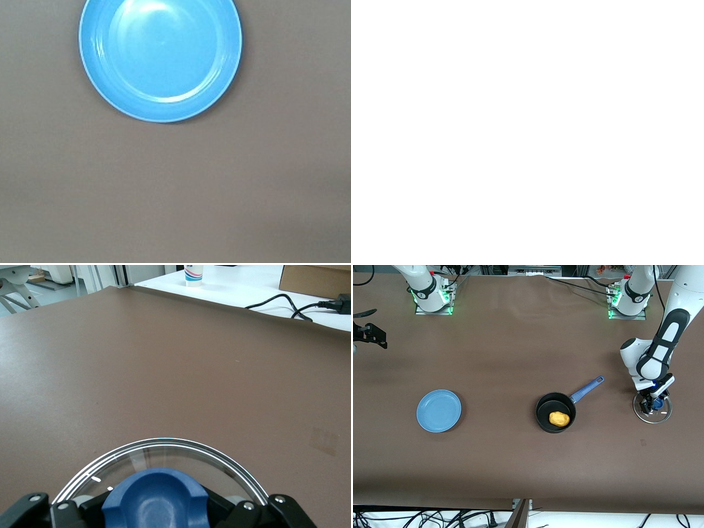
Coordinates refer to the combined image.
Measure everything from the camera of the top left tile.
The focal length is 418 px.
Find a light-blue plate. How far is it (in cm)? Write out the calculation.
Pixel: (161, 39)
Opposite edges: (79, 38), (242, 38)
Apparent span = 242 - 79 = 163 px
Actual span: about 20.1 cm
Depth = focal length * actual span / apparent span = 418 * 20.1 / 163 = 51.5 cm
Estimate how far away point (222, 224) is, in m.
0.572
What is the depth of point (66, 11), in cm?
52.2
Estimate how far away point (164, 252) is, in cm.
58.2
